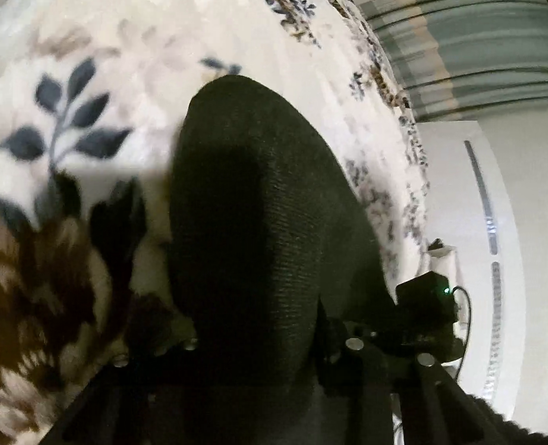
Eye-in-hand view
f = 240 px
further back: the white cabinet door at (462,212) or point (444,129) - point (444,129)
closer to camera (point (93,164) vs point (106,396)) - point (106,396)
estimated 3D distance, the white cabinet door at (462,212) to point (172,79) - 46.1 inches
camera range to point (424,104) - 45.7 inches
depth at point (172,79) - 4.6 inches
